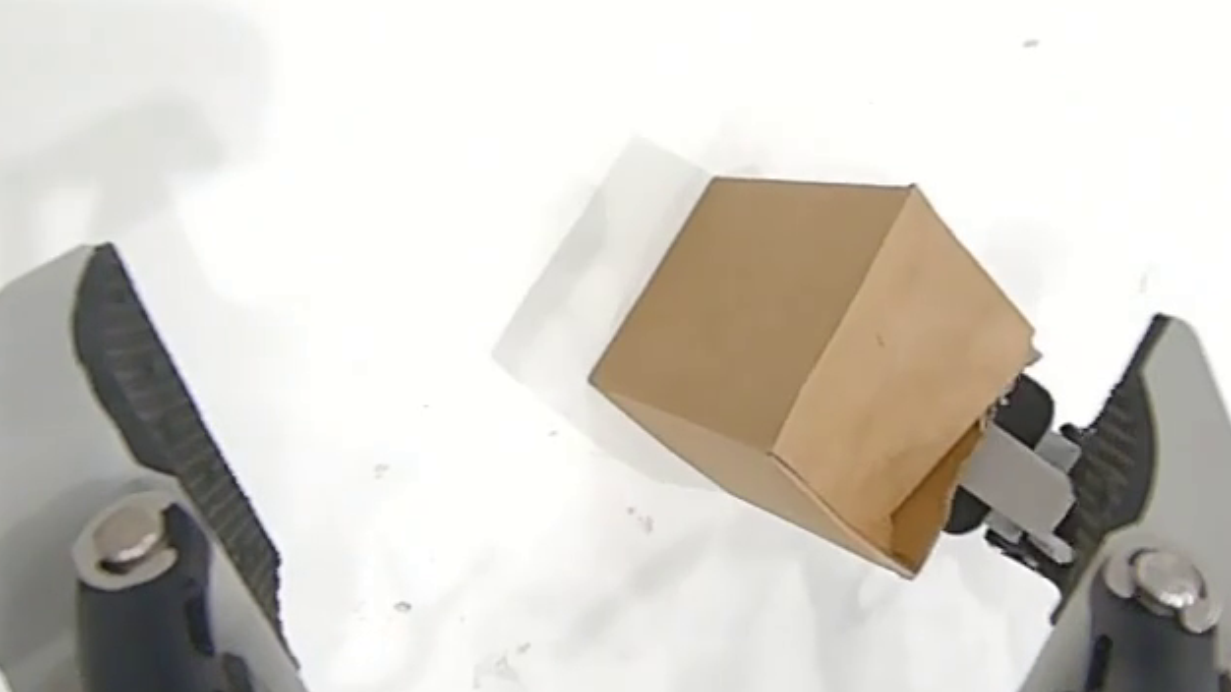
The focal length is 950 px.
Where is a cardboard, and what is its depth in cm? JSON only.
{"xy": [815, 346], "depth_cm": 24.3}
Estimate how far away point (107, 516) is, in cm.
7.6
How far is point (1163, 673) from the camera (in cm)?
7.8
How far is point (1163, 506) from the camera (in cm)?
9.5
